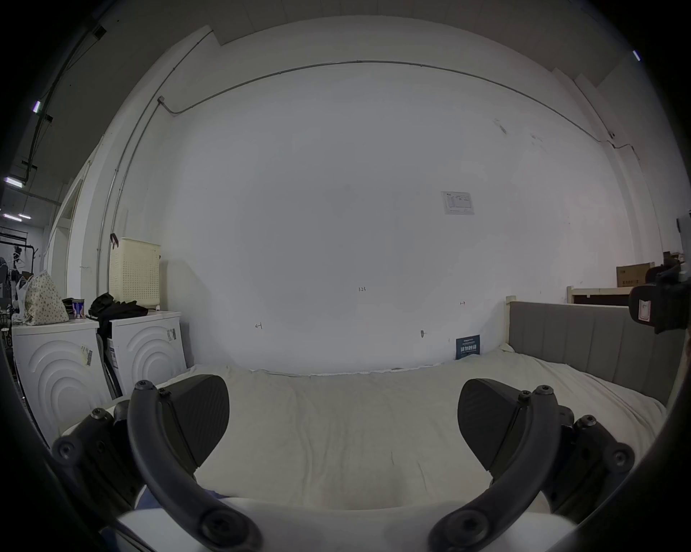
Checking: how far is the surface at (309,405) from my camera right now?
The depth is 0.7 metres.
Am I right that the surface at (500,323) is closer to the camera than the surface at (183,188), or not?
yes
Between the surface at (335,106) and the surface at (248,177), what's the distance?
That's roughly 0.9 metres.
